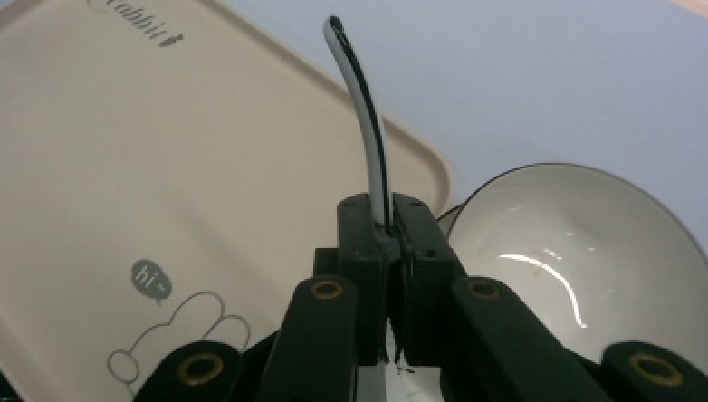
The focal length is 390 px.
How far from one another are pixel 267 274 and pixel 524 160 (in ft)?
0.615

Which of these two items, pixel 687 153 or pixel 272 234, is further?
pixel 687 153

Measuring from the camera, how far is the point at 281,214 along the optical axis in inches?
10.02

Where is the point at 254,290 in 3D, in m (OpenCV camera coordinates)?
(-0.061, 0.055, 0.237)

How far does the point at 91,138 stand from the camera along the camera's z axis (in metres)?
0.277

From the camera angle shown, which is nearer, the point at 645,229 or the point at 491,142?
the point at 645,229

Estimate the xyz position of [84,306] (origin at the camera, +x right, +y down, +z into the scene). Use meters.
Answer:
(-0.166, 0.065, 0.234)

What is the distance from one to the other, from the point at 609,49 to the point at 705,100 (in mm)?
73

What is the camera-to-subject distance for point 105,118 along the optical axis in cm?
28.3

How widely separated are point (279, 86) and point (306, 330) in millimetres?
256

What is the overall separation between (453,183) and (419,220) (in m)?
0.160

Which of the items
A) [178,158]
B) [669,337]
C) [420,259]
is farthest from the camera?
[178,158]

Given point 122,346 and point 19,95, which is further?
point 19,95

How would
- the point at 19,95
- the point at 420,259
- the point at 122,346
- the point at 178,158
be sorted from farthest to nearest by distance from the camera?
1. the point at 19,95
2. the point at 178,158
3. the point at 122,346
4. the point at 420,259

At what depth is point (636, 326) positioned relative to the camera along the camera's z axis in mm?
190

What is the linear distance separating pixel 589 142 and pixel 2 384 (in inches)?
15.53

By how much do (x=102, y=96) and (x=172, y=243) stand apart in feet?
0.444

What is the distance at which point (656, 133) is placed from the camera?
10.95 inches

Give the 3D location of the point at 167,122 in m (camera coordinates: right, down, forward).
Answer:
(-0.135, -0.057, 0.281)

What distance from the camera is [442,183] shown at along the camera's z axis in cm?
25.7

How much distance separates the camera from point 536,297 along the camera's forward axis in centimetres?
21.4

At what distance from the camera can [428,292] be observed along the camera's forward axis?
8.0cm

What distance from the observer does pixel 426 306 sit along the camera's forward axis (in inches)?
3.17
